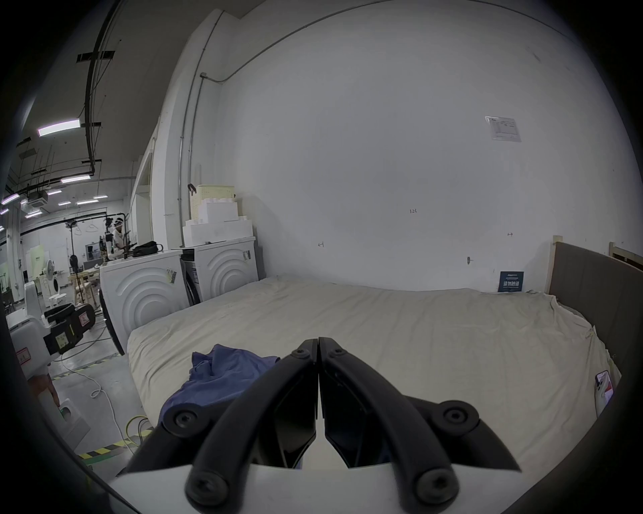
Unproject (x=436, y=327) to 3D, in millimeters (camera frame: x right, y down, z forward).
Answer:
(435, 264, 607)

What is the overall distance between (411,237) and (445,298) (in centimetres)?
41.0

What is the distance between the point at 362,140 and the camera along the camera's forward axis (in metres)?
1.072

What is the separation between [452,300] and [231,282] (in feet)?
4.823

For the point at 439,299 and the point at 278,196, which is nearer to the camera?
the point at 439,299

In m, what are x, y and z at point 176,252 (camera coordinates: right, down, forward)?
(-0.918, -0.032, 0.976)

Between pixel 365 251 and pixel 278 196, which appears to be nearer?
pixel 365 251

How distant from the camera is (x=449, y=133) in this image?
0.789 metres

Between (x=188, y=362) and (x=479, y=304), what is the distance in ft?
4.069

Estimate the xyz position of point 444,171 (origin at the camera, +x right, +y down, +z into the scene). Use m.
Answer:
(0.699, -0.494, 0.869)

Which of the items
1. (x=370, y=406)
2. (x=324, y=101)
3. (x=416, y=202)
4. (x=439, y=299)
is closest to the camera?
(x=370, y=406)

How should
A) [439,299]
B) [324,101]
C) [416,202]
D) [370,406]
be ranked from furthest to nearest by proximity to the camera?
[324,101] → [416,202] → [439,299] → [370,406]

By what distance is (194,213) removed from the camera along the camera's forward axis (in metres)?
1.379

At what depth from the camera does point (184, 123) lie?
145.8 cm

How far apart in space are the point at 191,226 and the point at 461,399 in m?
1.563

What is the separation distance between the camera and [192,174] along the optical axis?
1717 millimetres

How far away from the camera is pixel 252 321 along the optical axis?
0.784 metres

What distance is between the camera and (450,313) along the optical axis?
0.684m

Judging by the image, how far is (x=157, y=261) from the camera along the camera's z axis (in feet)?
2.823

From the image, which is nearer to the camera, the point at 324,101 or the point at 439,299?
the point at 439,299

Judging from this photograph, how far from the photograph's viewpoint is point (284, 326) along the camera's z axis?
2.428ft

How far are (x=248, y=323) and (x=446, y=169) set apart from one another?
1305 mm

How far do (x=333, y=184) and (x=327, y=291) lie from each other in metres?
0.719
